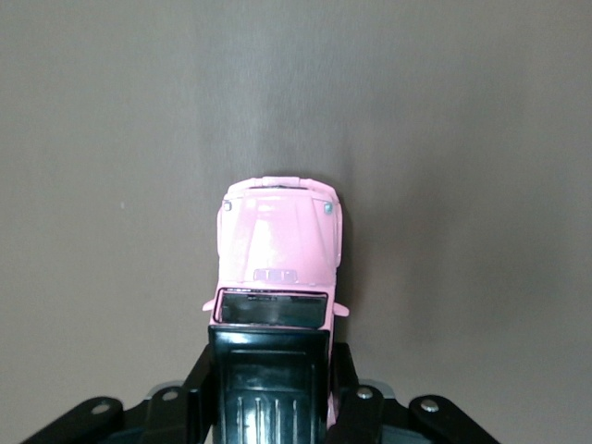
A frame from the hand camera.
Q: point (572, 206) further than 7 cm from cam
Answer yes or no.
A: Yes
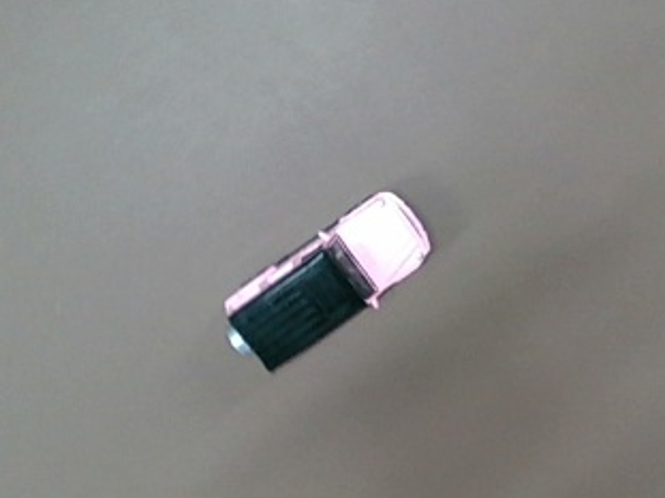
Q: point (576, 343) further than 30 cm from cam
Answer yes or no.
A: Yes
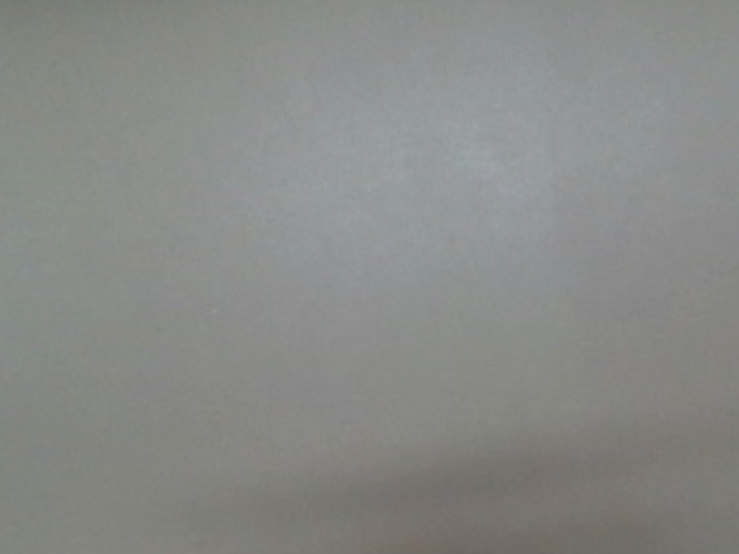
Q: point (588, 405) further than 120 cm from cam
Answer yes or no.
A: No
